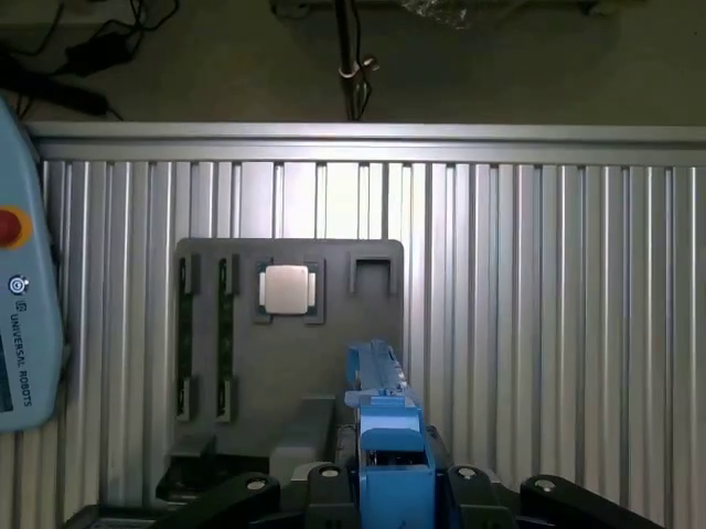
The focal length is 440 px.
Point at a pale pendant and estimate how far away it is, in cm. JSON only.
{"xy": [22, 320], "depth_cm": 36.5}
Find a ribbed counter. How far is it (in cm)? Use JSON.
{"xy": [530, 310], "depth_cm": 39.3}
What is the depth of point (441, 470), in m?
0.10
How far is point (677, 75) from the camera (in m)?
1.21
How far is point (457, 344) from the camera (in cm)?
39.2
